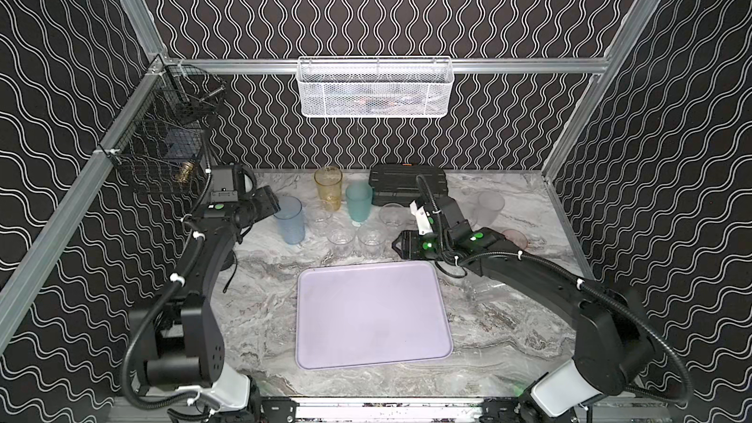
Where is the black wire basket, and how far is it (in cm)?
(159, 140), 95.2 cm
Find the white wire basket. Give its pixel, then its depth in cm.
(363, 87), 61.5 cm
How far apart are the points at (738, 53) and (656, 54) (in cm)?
21.1
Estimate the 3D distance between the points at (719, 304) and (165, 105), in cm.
134.7
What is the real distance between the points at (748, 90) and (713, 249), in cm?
28.2
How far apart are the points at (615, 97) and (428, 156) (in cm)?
54.1
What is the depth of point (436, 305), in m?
0.92
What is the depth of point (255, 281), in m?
0.97
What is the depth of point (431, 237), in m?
0.75
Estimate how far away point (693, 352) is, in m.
0.71
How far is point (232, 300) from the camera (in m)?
0.94
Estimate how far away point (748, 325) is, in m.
0.59
